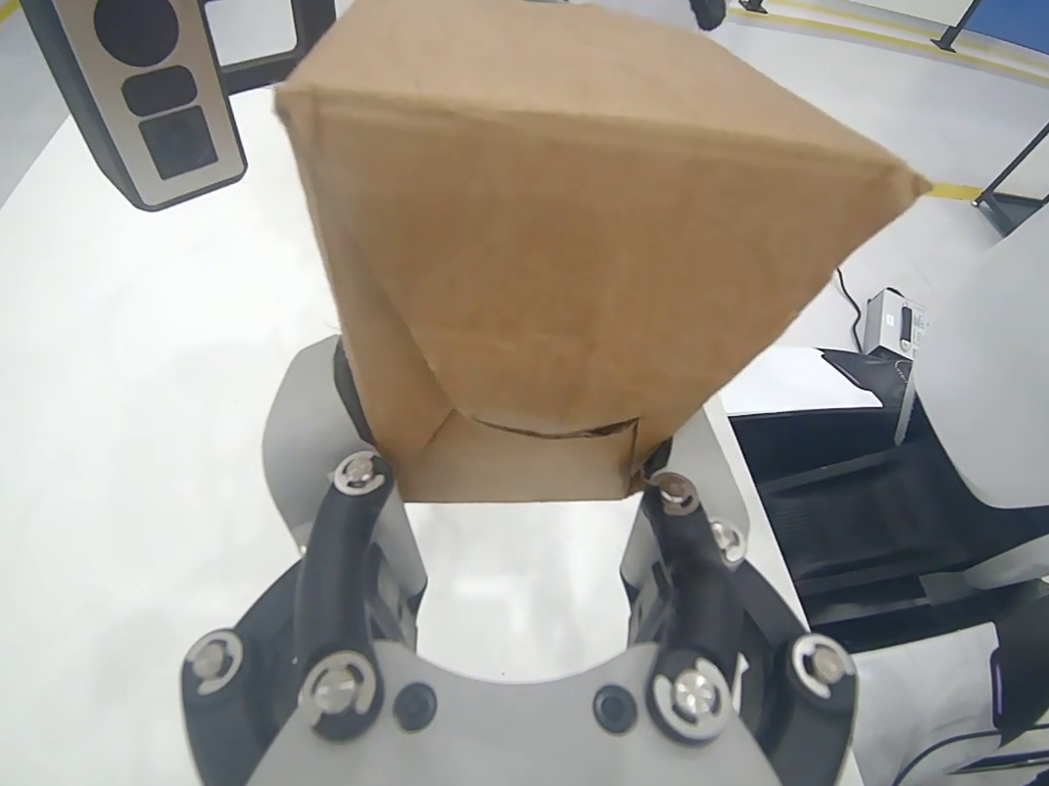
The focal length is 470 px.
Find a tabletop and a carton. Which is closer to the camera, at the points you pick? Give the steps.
Tabletop: pixel (88, 460), depth: about 27.4 cm
Carton: pixel (557, 244), depth: about 6.0 cm
Depths: 6.0 < 27.4
Closer to the camera: carton
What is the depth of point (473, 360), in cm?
7.6
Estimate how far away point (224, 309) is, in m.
0.35
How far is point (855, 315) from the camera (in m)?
1.36
